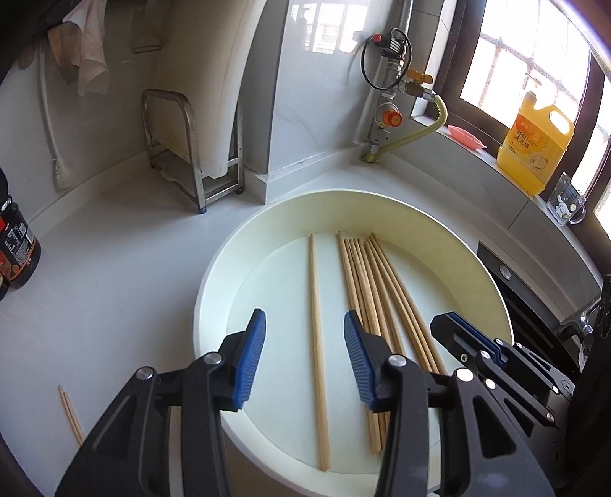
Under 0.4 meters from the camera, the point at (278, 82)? yes
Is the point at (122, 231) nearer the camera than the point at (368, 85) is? yes
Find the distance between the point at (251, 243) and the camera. About 0.209 meters from the camera.
